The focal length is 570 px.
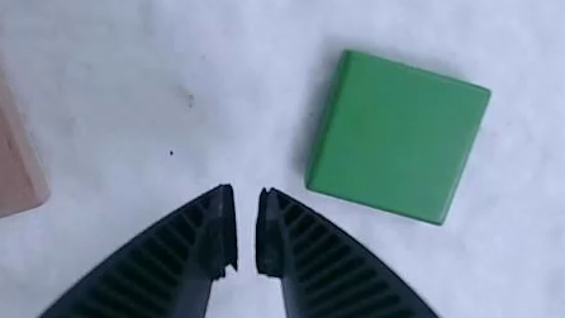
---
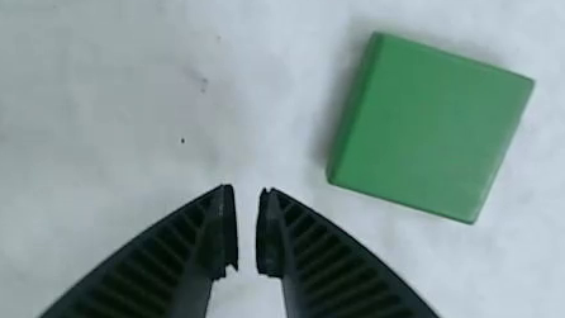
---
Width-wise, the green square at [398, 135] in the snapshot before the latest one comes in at 0.04 m.
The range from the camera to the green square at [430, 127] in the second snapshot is 0.13 m.
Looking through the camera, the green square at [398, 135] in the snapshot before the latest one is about 0.14 m away.
